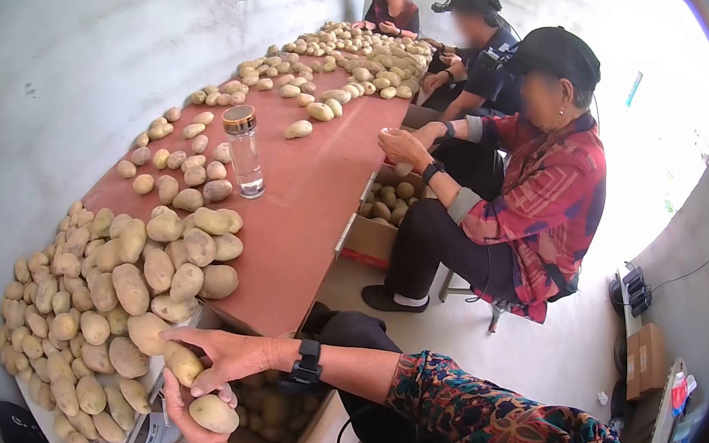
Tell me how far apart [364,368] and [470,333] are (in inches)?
29.55

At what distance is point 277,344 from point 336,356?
7.5cm

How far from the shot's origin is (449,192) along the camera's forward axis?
0.556 m

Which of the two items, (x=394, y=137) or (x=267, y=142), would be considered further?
(x=267, y=142)

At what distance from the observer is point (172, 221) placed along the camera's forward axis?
403mm

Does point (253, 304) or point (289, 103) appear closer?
point (253, 304)

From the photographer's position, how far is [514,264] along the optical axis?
576 mm

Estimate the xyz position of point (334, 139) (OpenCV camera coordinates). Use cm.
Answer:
(-5.4, -23.7, 75.4)

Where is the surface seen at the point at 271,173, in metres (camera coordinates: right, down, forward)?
(-0.205, -0.120, 0.643)

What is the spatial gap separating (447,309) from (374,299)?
0.288 meters

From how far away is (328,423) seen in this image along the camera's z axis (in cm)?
43.7

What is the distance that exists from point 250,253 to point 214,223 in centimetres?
10.3

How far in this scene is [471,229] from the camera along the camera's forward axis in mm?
526

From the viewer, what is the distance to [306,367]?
292mm

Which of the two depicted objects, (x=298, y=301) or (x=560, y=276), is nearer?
(x=298, y=301)

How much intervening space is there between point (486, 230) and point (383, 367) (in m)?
0.343

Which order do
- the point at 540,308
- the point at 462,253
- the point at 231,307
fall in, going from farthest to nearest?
1. the point at 540,308
2. the point at 462,253
3. the point at 231,307

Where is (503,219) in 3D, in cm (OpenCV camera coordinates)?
(29.8, -0.5, 47.8)

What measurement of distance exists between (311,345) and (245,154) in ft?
1.282

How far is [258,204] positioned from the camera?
57.7 centimetres

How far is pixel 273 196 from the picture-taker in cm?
60.0

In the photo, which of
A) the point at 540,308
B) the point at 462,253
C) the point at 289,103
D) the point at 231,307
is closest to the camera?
the point at 231,307

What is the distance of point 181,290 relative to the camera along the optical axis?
35.8 centimetres
